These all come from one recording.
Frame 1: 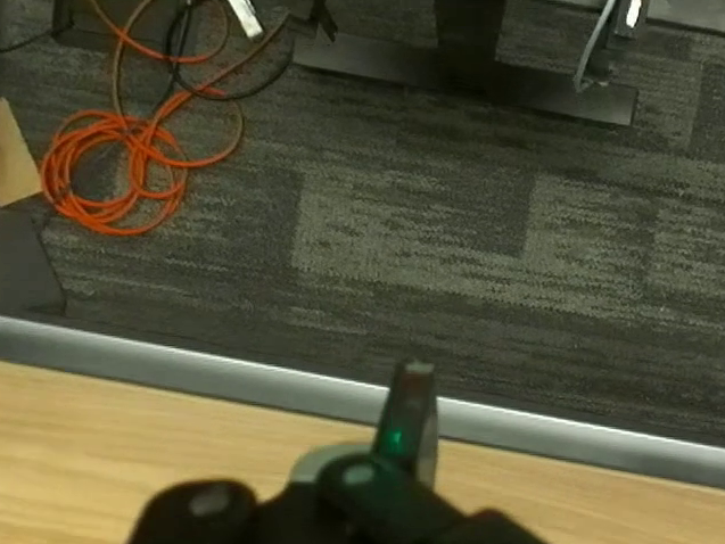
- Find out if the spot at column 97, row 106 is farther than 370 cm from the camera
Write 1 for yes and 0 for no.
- 0
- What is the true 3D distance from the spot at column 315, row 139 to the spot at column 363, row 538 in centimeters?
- They're about 149 cm apart.
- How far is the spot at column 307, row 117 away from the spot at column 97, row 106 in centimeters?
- About 38 cm.
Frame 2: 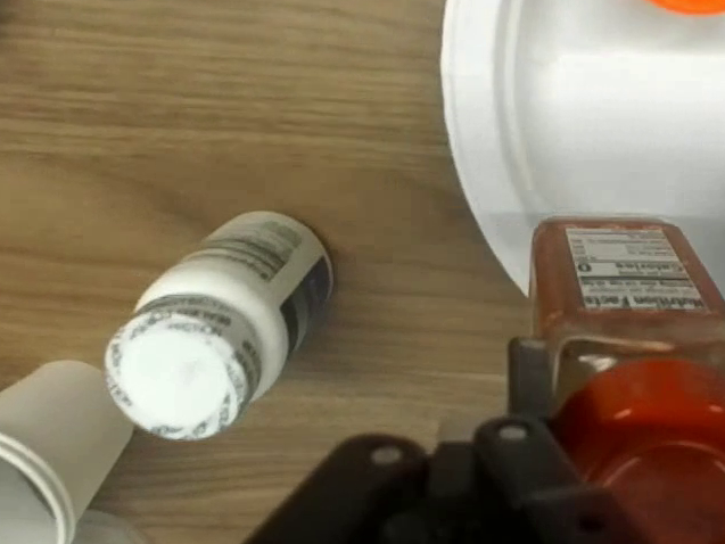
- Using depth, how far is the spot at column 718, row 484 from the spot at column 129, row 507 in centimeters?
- Approximately 29 cm.
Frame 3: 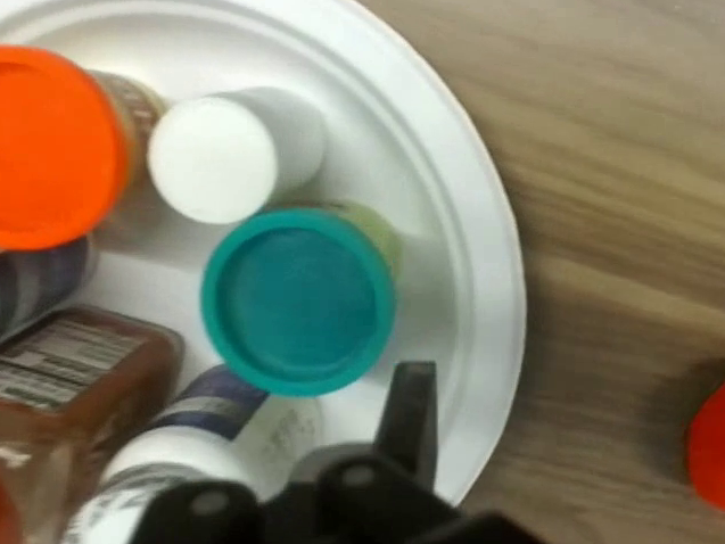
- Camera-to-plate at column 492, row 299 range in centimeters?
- Close to 25 cm.
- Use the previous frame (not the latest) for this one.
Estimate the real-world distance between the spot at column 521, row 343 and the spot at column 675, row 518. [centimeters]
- They're about 4 cm apart.
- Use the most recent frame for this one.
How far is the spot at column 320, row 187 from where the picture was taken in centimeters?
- Close to 27 cm.
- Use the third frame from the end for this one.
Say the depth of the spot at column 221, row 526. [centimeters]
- It's 11 cm away.
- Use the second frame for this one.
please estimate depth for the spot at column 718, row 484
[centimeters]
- 14 cm, roughly.
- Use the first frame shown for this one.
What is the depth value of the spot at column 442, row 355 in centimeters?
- Close to 156 cm.
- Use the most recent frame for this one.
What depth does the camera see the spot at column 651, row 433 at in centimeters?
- The camera is 27 cm from the spot at column 651, row 433.
